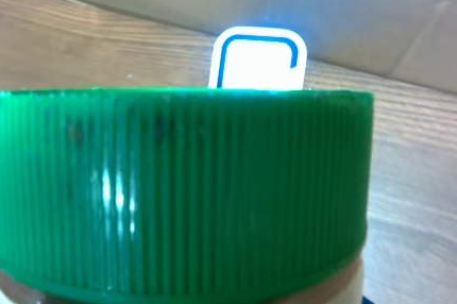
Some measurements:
| the ribbed green lid located at [174, 197] vertical displacement from gripper boresight, wrist camera | 4 centimeters up |
